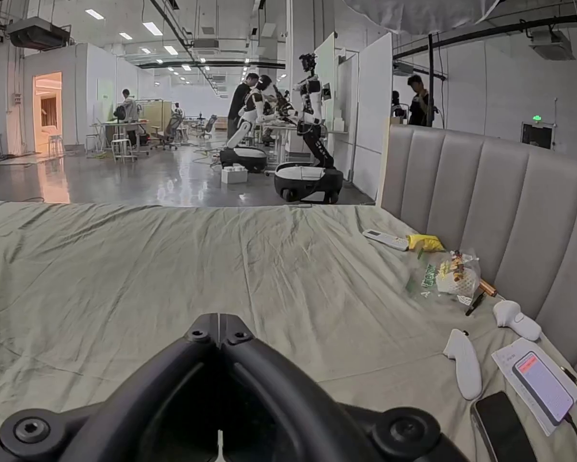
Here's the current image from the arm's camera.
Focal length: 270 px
Is the spot at x=22, y=35 more in the foreground than the spot at x=2, y=121? True or false?
True
Is the spot at x=344, y=119 more in the foreground than the spot at x=431, y=92? True or false?
False
Is the spot at x=193, y=142 more in the foreground than the spot at x=279, y=297? True or false?
False
Report the point-to-point distance between the spot at x=431, y=92 and the spot at x=279, y=297. Give it in m.
1.32
Along the viewing direction, how far away is the spot at x=258, y=163? Give it in m.
3.94
Give an estimate of the distance between the spot at x=22, y=35 and the spot at x=193, y=142. Give it in m.
5.33
